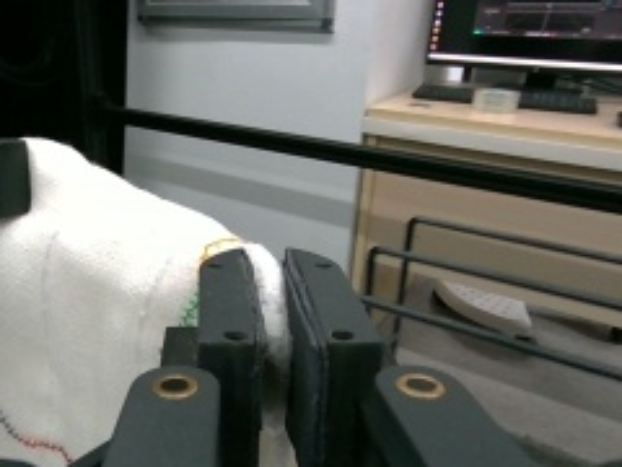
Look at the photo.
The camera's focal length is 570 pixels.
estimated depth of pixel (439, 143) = 139 cm
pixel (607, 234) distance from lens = 134 cm
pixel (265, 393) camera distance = 9 cm
